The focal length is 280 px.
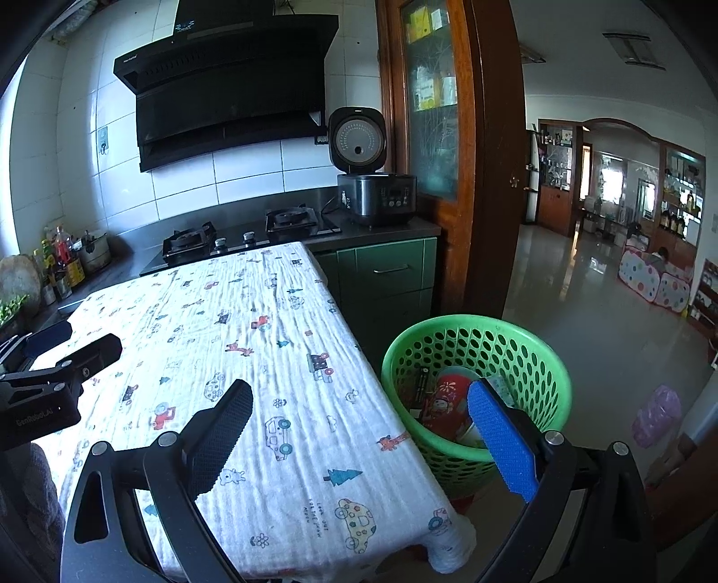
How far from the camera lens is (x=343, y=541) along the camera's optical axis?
150 mm

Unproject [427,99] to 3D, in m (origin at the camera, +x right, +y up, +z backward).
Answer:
(0.293, 0.867, -0.901)

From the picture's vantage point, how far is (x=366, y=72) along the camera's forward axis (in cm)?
101.1

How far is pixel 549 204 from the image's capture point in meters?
3.734

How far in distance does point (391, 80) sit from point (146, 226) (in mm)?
1371

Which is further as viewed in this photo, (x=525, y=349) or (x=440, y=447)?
(x=525, y=349)

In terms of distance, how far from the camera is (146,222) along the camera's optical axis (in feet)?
3.308

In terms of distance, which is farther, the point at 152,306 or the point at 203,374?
the point at 152,306

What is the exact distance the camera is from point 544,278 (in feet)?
7.503

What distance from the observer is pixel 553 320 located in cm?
166.7

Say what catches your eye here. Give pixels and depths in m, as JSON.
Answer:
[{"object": "green basket", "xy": [530, 345], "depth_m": 0.373}, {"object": "trash", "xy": [449, 406], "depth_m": 0.341}]

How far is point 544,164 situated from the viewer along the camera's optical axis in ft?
12.024

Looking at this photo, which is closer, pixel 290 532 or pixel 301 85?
pixel 290 532

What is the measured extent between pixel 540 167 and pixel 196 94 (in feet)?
16.930

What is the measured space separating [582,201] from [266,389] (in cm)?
573.9

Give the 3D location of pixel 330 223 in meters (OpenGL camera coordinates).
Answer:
(-0.104, 0.311, -1.020)

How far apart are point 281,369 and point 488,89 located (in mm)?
989

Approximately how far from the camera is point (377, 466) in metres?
0.209
